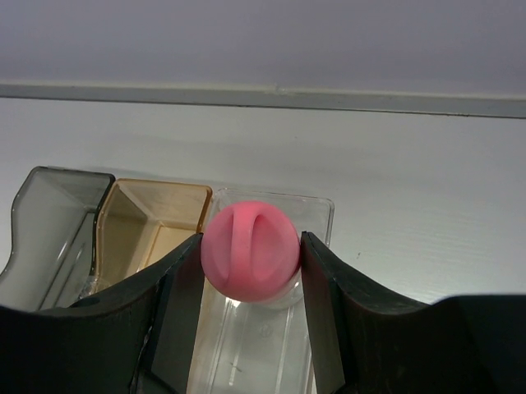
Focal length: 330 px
Q: How far does the amber bin at x=146, y=217 lie from the point of view of this shot? No need to be exact.
A: 11 inches
Q: The pink bottle at x=251, y=241 less wide than 2 inches?
A: yes
